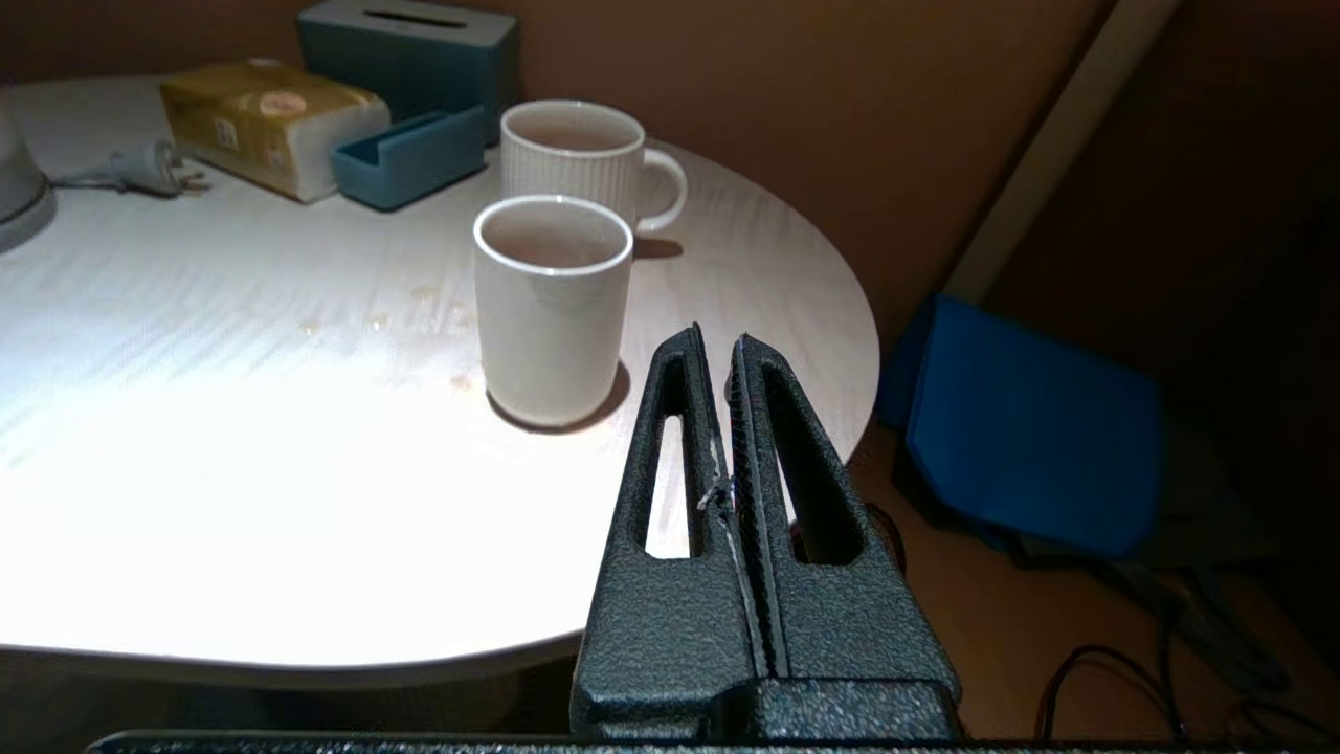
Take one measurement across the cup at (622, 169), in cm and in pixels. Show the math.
Physical size ≈ 13.0 cm
Opposite edges: (502, 137), (687, 187)
Size in the image = √((687 − 502)² + (187 − 137)²) = 192 px
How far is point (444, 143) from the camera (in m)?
0.531
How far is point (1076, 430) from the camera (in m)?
0.747
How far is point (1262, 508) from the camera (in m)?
0.745
